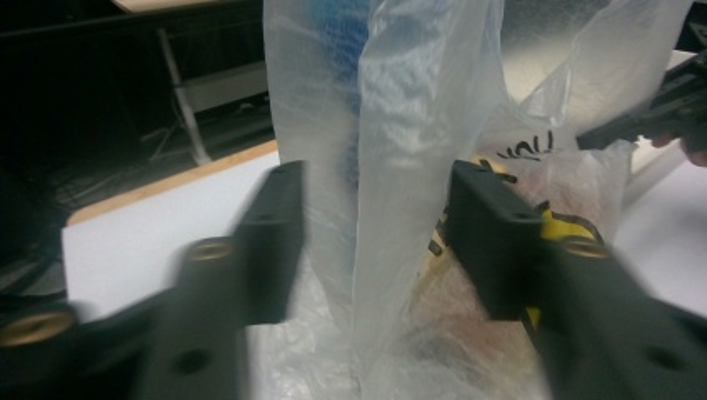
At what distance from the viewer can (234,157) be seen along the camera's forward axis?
50.8 cm

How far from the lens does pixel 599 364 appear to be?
0.05 meters

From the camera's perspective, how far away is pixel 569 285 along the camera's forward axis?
0.06 meters

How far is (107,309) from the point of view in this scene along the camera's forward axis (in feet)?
0.93

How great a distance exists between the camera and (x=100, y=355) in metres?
0.06

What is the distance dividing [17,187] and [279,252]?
169.3cm

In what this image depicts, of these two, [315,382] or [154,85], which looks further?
[154,85]

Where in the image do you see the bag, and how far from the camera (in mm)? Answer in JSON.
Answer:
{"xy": [401, 167], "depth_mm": 110}

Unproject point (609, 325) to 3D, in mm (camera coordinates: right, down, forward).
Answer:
(38, 19, 53)

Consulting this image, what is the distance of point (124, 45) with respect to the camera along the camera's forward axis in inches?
57.68

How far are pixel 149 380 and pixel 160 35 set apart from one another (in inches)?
66.00

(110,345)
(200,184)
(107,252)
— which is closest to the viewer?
(110,345)

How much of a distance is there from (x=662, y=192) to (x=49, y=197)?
195.7cm

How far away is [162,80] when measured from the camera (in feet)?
5.09

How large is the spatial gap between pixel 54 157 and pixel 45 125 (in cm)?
17.2

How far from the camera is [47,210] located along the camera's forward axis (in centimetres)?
133.4

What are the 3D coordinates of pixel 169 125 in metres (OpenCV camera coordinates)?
(-0.864, -0.348, 1.701)

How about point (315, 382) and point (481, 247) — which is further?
point (315, 382)
